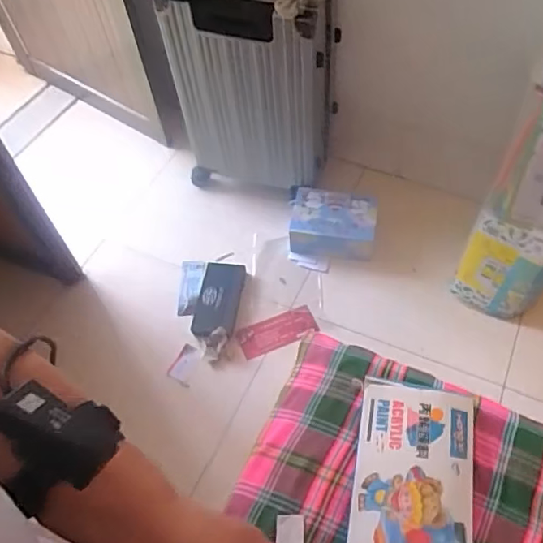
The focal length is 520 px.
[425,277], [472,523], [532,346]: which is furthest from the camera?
[425,277]

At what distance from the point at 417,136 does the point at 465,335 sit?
62.1 centimetres

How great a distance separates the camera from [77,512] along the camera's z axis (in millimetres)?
349

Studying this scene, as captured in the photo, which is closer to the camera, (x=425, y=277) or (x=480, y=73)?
(x=480, y=73)

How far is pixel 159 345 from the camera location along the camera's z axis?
1372 millimetres

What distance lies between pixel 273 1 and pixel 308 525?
105.8 cm

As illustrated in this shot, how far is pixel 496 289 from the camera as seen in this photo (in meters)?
1.28

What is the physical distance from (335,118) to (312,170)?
0.574 feet

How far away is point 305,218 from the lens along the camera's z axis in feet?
4.85

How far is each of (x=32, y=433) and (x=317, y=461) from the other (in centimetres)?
40.2

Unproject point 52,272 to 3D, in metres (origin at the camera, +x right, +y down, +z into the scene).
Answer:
(-0.585, 0.009, 1.508)

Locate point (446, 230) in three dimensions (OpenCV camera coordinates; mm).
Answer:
(480, -111, 1366)

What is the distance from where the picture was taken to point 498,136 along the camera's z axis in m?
1.38

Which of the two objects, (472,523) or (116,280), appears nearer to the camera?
(472,523)

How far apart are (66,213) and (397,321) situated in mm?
1164

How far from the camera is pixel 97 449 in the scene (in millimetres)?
317

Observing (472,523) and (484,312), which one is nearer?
(472,523)

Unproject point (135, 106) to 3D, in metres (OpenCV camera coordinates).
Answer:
(-0.462, -0.574, 1.953)

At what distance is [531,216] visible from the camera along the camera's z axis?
1166 mm

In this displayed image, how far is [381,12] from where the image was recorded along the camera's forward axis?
1239 millimetres

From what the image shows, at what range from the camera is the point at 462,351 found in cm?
130.0

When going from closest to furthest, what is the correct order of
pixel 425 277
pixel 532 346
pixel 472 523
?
pixel 472 523
pixel 532 346
pixel 425 277

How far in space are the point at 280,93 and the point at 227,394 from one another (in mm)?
779
